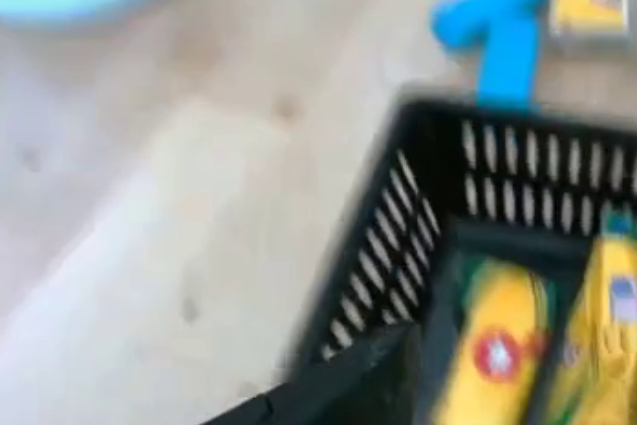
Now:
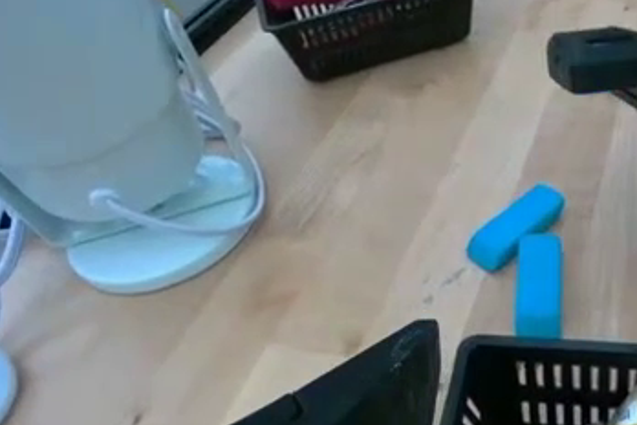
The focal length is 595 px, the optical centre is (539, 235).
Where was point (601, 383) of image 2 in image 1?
[560, 166]
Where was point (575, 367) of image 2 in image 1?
[531, 139]
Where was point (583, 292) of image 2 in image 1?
[556, 86]
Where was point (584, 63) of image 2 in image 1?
out of view
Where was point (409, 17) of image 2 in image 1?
out of view
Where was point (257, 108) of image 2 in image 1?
out of view
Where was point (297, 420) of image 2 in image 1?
on the gripper
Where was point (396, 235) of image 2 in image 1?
[350, 2]
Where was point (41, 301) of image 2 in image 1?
out of view
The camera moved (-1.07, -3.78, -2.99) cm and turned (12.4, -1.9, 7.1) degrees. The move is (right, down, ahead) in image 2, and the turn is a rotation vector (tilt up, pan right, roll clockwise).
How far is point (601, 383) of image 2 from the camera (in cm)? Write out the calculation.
In image 1: (560, 166)
Lens distortion: small
Without the rotation = (560, 166) rotated by (-12.4, 1.9, -7.1) degrees = (579, 292)
Disparity in y = 292 − 383 = -91 px
Pixels from centre = 292 − 235 = 57 px
Depth = (focal length × move down − pixels from centre × move ahead) ÷ disparity = (595 × (-3.78) − 57 × (-2.99)) ÷ (-91) = (-2249.1 − (-170.43)) ÷ (-91) = -2078.67 ÷ (-91) = 22.8 cm
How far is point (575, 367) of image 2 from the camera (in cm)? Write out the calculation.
In image 1: (531, 139)
Lens distortion: small
Without the rotation = (531, 139) rotated by (-12.4, 1.9, -7.1) degrees = (547, 269)
Disparity in y = 269 − 367 = -98 px
Pixels from centre = 269 − 235 = 34 px
Depth = (focal length × move down − pixels from centre × move ahead) ÷ disparity = (595 × (-3.78) − 34 × (-2.99)) ÷ (-98) = (-2249.1 − (-101.66)) ÷ (-98) = -2147.44 ÷ (-98) = 21.9 cm
